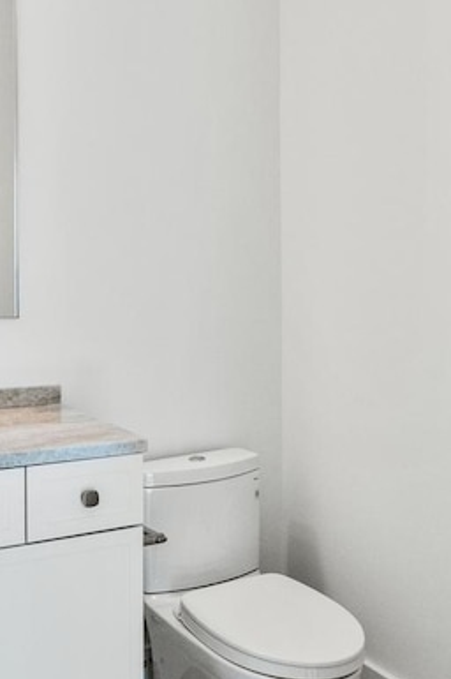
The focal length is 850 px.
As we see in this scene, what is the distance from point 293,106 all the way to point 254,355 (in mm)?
763

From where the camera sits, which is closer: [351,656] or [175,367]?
[351,656]

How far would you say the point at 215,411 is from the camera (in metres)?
2.52

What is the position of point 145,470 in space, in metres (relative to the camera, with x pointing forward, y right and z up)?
(2.22, -0.21, -0.33)

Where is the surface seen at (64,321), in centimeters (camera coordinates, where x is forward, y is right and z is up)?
(225, -43, 5)

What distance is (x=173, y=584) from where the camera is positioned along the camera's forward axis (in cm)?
220

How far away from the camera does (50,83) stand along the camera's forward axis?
2.19 metres

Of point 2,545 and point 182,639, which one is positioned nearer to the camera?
point 2,545

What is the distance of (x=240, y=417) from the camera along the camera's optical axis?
8.44 ft

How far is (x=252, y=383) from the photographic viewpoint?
2.60 meters

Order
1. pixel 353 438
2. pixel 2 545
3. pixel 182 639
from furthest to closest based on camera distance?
1. pixel 353 438
2. pixel 182 639
3. pixel 2 545

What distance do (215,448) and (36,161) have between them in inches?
38.1

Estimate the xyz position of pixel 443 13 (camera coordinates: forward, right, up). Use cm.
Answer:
(200, 52, 78)

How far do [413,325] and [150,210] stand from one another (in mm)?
783

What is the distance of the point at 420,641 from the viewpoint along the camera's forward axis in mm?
2163

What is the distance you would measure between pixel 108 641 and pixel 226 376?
3.10 ft

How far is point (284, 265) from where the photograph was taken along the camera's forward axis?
263cm

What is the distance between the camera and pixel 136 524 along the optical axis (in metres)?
1.81

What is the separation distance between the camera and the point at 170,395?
243cm

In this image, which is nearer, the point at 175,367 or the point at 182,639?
the point at 182,639

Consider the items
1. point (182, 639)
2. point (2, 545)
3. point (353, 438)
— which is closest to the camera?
point (2, 545)

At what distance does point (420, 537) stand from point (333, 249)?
31.8 inches

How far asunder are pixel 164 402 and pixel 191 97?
2.87 ft
